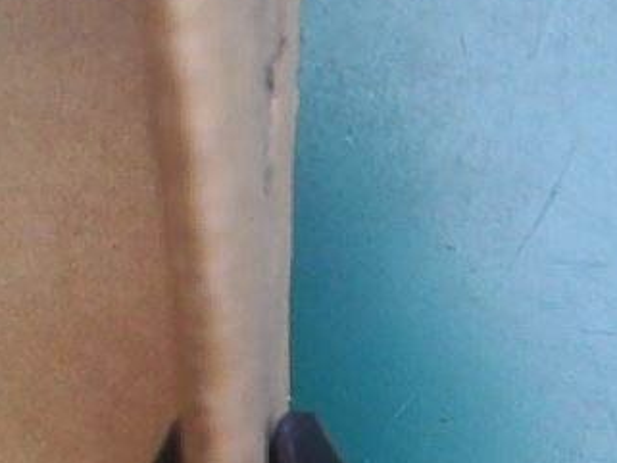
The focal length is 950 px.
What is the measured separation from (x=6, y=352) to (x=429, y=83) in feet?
0.592

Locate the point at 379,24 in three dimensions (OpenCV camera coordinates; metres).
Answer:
(0.024, -0.070, 0.321)

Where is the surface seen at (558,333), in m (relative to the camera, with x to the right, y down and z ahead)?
(0.078, 0.032, 0.307)

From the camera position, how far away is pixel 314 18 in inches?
12.74

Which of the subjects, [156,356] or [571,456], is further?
[571,456]

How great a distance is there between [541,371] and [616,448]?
3.1cm

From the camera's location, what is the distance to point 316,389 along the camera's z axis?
315mm

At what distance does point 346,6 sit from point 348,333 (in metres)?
0.110

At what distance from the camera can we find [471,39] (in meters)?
0.317

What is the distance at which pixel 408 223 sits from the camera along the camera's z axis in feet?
1.034

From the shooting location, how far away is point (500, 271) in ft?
1.019

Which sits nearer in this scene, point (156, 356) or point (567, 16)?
point (156, 356)

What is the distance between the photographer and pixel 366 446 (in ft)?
1.022

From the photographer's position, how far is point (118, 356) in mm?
183

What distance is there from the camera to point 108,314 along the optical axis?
0.180 meters

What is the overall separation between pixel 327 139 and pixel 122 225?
0.155 m

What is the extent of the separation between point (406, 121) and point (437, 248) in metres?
0.043

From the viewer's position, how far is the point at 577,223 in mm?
309

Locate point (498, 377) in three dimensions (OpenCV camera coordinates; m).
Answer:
(0.060, 0.047, 0.308)

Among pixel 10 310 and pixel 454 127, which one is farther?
pixel 454 127

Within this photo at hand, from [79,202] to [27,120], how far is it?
0.058 feet
